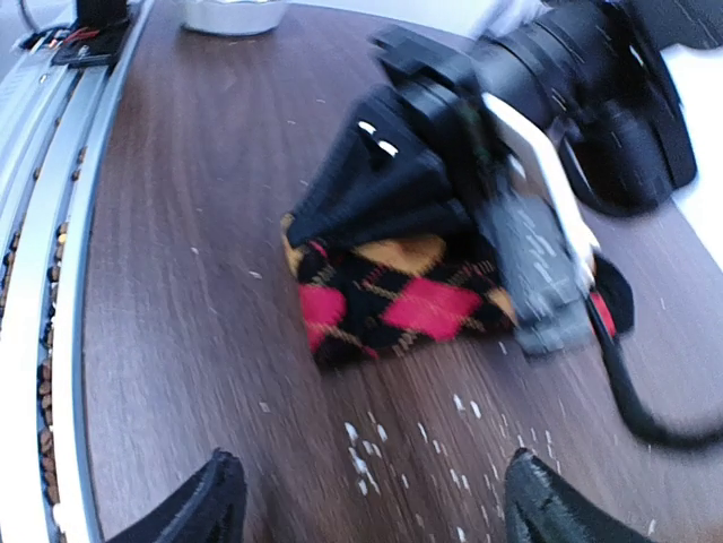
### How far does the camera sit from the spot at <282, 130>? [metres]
0.259

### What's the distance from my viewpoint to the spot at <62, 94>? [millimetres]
219

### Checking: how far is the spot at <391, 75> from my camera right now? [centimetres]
14.7

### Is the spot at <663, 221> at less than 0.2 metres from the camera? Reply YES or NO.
NO

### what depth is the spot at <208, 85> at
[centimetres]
27.5

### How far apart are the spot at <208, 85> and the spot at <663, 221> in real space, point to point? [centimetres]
54.7

